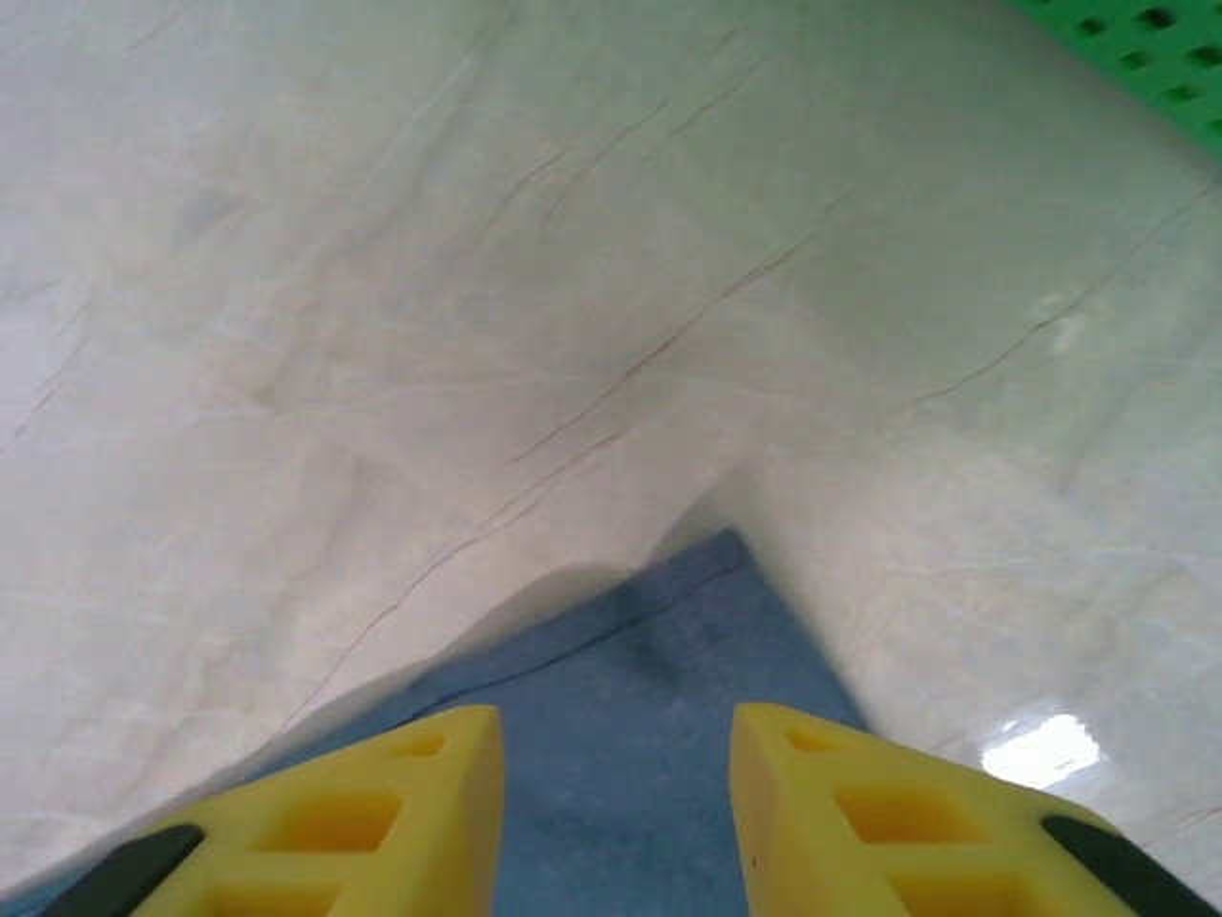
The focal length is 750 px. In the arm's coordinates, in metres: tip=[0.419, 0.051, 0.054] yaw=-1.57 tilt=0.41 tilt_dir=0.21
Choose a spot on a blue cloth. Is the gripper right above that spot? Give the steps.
Blue cloth: at (617, 696)
Going straight down, the gripper lands at: (633, 646)
Gap right in the picture ≈ -0.003 m
Gap up in the picture ≈ -0.010 m
Picture right, in the arm's axes = (cos(yaw), sin(yaw)) = (cos(-1.57), sin(-1.57)) = (0.001, -1.000)
Picture up, in the arm's axes = (-sin(yaw), cos(yaw)) = (1.000, 0.001)
Move = gap right · picture right + gap up · picture up = -0.003 · (0.001, -1.000) + (-0.010) · (1.000, 0.001) = (-0.010, 0.003) m
Target = tip + move = (0.419, 0.051) + (-0.010, 0.003) = (0.409, 0.054) m
Distance to move = √((-0.010)² + 0.003²) = 0.010 m
Lined up (within 0.02 m)? 0.010 < 0.02, so yes
